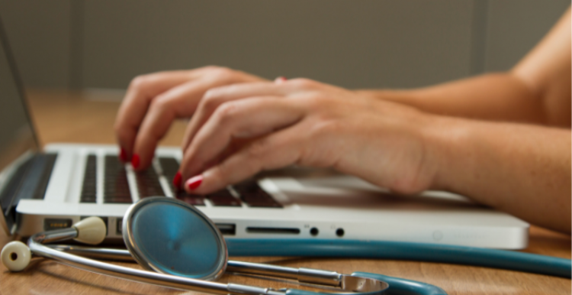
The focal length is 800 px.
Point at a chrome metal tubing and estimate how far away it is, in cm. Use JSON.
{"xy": [229, 267], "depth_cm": 33.0}
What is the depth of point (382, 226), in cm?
38.0
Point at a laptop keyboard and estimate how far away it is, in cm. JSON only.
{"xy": [155, 186], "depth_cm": 45.6}
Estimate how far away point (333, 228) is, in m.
0.377
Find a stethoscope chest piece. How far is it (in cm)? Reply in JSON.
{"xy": [174, 239], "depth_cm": 32.6}
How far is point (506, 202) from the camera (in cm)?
42.9
